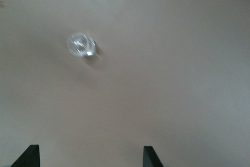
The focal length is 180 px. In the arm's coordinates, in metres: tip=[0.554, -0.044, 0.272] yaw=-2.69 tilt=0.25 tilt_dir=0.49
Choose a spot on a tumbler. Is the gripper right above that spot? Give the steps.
Tumbler: pixel (81, 45)
Where the gripper would land: (127, 95)
Offset right in the image ~ -0.113 m
Offset up in the image ~ 0.123 m
Image right, in the arm's axes = (cos(yaw), sin(yaw)) = (cos(-2.69), sin(-2.69)) = (-0.900, -0.436)
Image up, in the arm's axes = (-sin(yaw), cos(yaw)) = (0.436, -0.900)
Move = offset right * image right + offset up * image up = -0.113 * (-0.900, -0.436) + 0.123 * (0.436, -0.900) = (0.155, -0.061) m
Goal = tip + move = (0.554, -0.044) + (0.155, -0.061) = (0.709, -0.105) m
Length of the move = sqrt(0.155**2 + (-0.061)**2) = 0.167 m
Lined up (within 0.02 m)? 0.167 >= 0.02, so no
